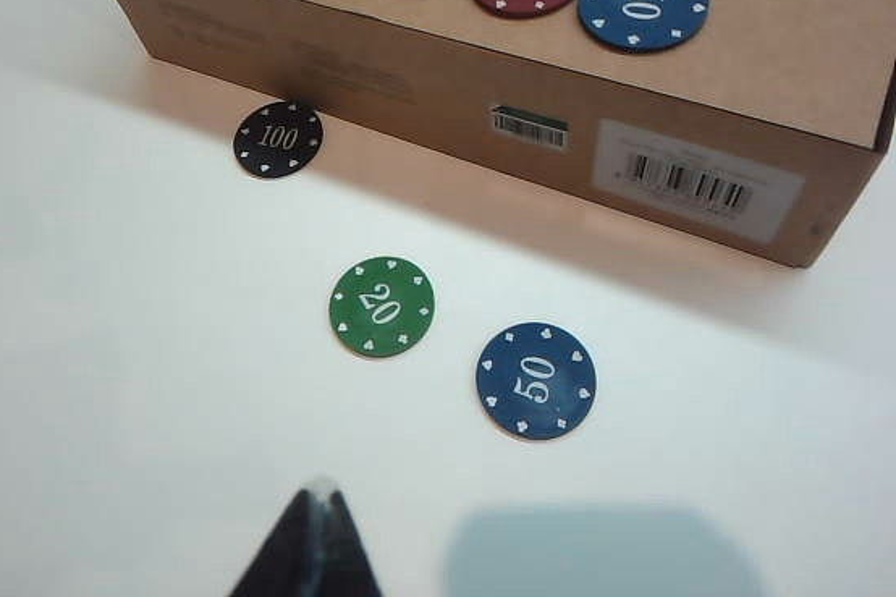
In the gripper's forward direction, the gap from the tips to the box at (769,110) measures 12.7 centimeters.
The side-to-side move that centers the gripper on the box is 11.1 centimeters to the right.
